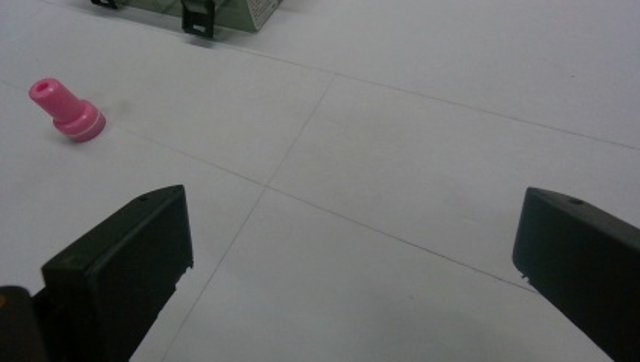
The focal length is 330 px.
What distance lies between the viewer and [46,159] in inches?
8.44

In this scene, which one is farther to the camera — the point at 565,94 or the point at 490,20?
the point at 490,20

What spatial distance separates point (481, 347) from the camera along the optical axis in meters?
0.134

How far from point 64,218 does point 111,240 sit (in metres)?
0.167

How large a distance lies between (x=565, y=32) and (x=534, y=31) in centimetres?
1.8

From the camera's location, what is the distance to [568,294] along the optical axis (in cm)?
7.5

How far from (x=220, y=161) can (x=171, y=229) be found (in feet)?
0.394

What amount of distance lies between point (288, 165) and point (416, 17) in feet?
0.498

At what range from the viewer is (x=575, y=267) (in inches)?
2.87

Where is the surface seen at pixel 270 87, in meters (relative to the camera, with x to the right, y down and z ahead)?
(-0.034, -0.064, 0.223)

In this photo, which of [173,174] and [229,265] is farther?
[173,174]

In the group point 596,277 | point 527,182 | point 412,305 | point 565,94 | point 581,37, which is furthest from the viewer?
point 581,37

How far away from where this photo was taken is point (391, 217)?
16.6cm

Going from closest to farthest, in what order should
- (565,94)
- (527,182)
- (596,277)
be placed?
(596,277) → (527,182) → (565,94)

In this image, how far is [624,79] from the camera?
19.1 centimetres

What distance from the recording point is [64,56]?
0.269 metres

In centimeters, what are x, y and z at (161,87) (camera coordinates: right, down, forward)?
(-11.5, -6.8, 23.6)

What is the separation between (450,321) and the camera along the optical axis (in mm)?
140

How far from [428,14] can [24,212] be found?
29.7 cm

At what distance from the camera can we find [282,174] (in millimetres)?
187

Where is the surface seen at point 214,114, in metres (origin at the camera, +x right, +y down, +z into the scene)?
(-0.070, -0.044, 0.216)

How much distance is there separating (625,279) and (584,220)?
13mm
